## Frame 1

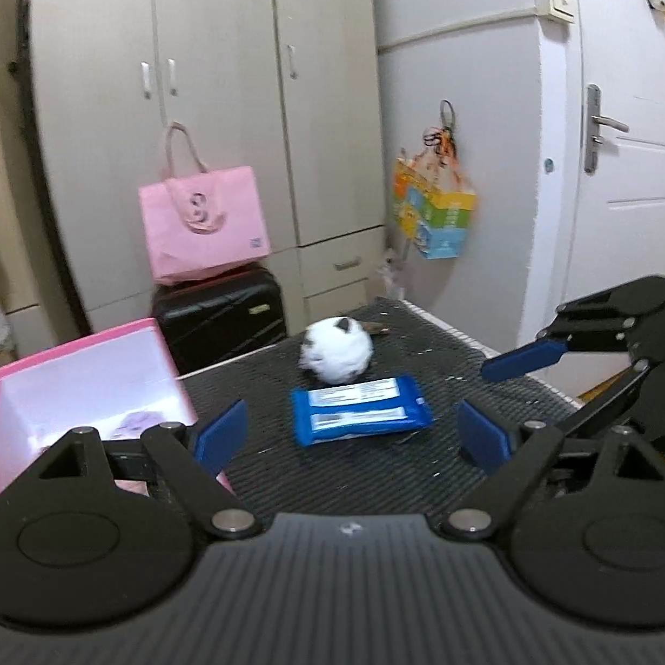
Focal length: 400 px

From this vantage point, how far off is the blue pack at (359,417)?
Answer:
Approx. 15.1 in.
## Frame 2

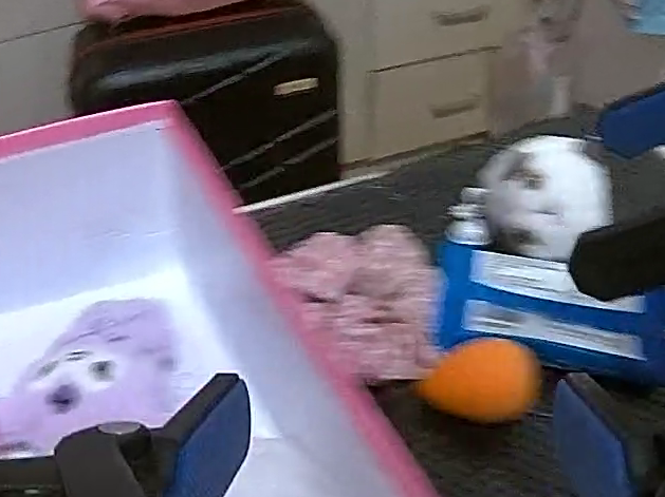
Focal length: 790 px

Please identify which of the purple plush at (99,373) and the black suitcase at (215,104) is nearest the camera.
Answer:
The purple plush.
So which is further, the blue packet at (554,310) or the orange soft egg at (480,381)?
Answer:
The blue packet.
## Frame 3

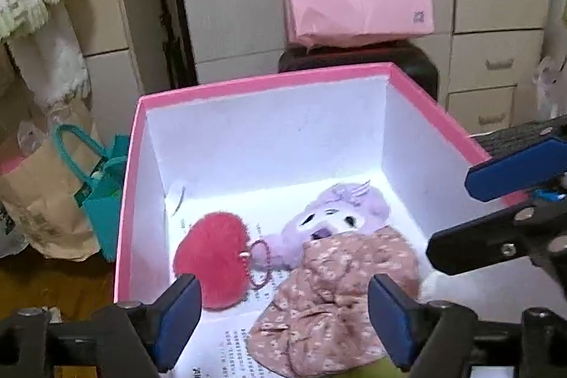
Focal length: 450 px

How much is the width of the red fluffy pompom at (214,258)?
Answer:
Approx. 2.1 in.
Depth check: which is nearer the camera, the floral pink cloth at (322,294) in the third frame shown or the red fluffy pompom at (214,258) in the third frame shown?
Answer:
The floral pink cloth.
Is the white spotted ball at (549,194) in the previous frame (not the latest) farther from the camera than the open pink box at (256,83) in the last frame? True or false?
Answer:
True.
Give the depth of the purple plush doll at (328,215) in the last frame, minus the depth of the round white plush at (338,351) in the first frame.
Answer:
-4.7 in.
